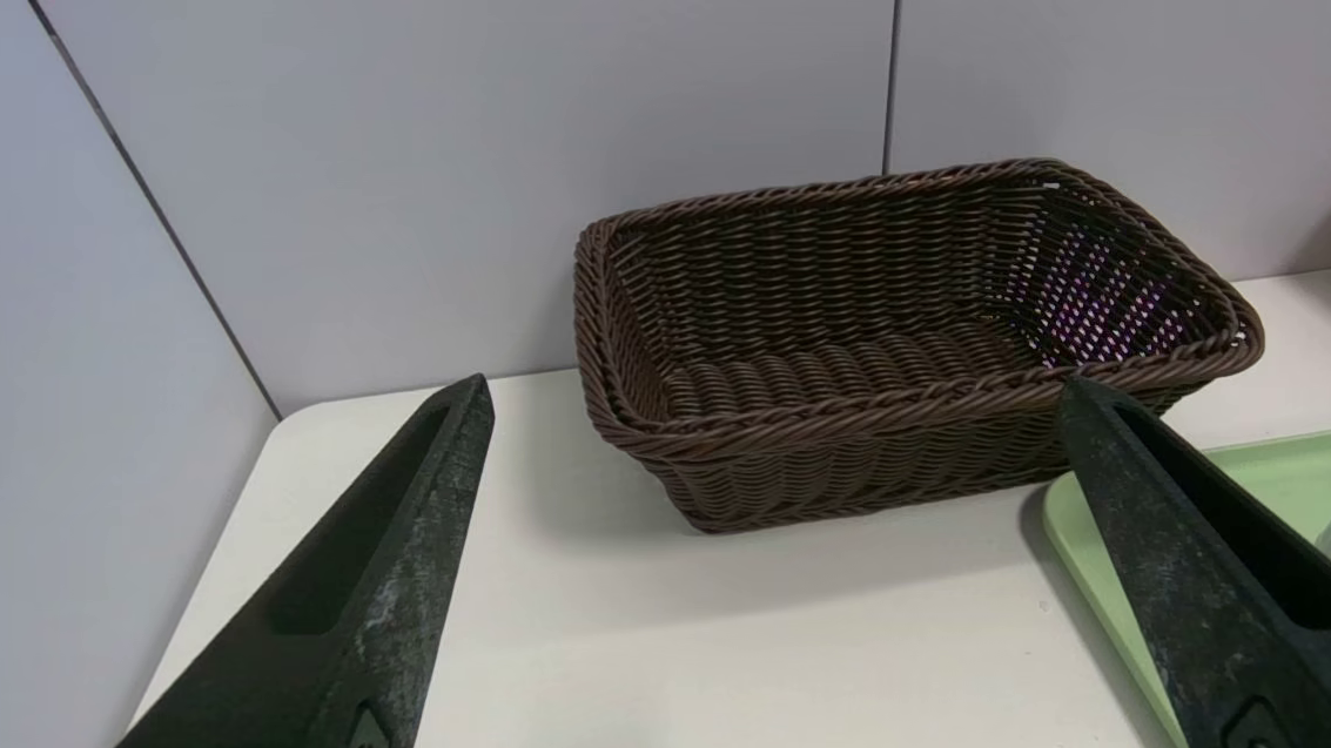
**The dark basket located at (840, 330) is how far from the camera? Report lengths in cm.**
48.0 centimetres

